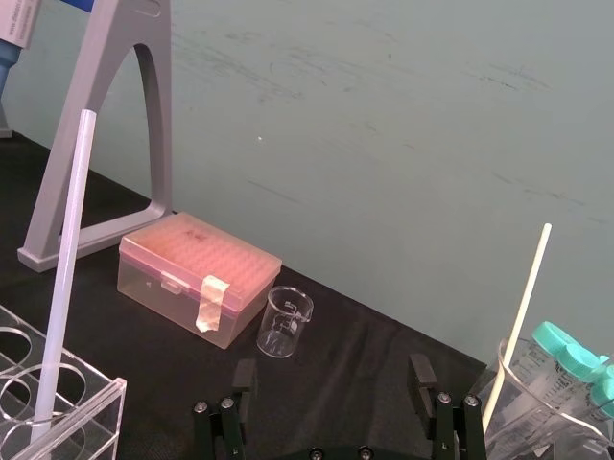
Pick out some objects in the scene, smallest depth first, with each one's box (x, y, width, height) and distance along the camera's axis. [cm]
white plastic rod: [31, 110, 65, 331], 16.5 cm
gray pipette stand: [18, 0, 154, 272], 27.8 cm
pink pipette tip box: [118, 213, 163, 136], 29.3 cm
small glass beaker: [257, 286, 57, 72], 33.8 cm
gray pipette stand: [0, 103, 12, 35], 50.1 cm

